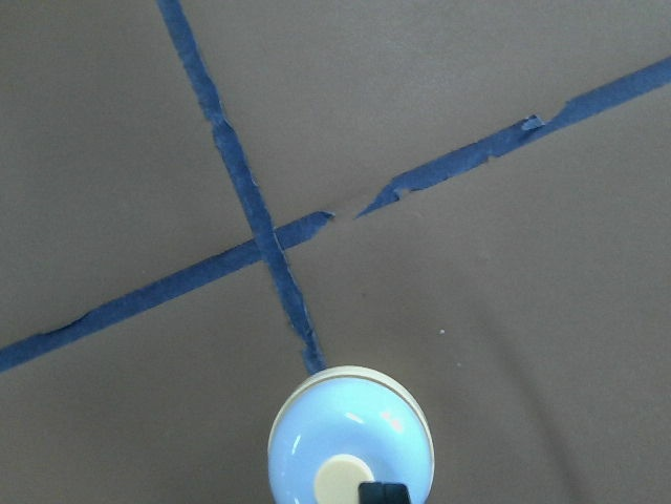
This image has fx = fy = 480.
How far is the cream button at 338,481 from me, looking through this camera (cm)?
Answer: about 15.6cm
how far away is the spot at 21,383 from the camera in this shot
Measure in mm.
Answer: about 217mm
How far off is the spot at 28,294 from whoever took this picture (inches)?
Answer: about 8.7in
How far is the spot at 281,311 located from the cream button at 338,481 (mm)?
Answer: about 75mm
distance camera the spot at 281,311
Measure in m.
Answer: about 0.208m
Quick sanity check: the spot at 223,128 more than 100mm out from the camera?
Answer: yep
